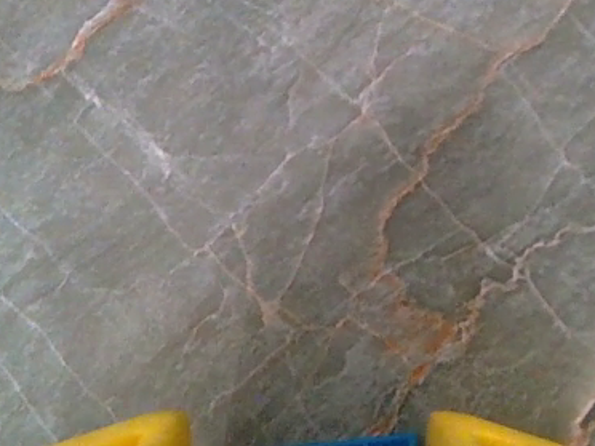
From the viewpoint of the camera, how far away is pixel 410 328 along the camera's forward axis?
9.4cm

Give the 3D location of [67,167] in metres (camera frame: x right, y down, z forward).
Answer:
(-0.037, -0.009, 0.102)

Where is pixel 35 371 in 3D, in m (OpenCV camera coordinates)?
(-0.044, 0.025, 0.106)

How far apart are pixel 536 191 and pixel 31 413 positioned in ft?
0.293

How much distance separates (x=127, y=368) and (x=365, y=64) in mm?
61

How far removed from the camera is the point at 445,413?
89mm

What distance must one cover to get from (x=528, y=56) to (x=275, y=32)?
37mm

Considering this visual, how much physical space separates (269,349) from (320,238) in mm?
19

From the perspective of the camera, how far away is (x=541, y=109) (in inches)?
3.49

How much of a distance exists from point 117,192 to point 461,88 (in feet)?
0.183

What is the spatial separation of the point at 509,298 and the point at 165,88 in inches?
2.42

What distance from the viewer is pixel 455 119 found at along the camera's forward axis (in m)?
0.091

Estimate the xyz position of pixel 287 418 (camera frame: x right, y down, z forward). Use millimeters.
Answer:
(-2, 31, 99)

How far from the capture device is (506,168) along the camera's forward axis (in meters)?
0.090

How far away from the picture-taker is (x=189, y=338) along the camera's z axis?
101mm

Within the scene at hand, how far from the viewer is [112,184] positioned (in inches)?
3.98

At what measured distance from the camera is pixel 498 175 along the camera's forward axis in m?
0.090

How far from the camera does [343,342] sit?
96 mm
